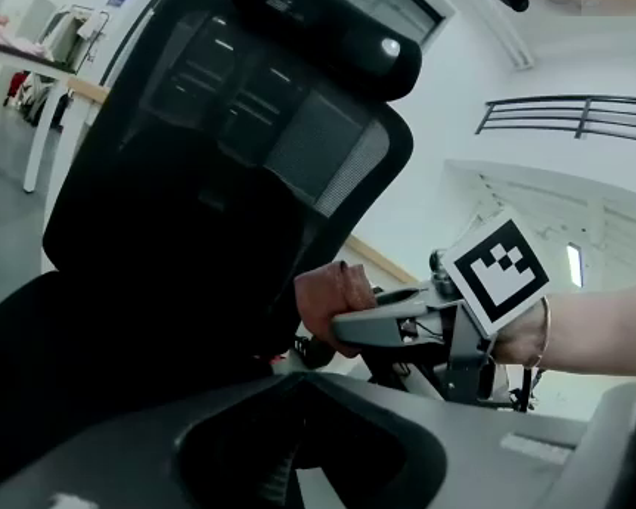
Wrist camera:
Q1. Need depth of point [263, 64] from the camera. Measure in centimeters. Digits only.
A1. 28.7

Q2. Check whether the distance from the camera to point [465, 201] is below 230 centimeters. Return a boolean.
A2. False

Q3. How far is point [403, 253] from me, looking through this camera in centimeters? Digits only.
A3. 334.0

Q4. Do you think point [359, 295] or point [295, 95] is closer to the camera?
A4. point [359, 295]

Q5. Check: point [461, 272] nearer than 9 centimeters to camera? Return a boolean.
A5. False

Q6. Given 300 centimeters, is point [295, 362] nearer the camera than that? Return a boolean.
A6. True

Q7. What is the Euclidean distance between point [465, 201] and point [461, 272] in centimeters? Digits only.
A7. 395.2

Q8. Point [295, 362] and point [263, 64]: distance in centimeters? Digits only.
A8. 123.0

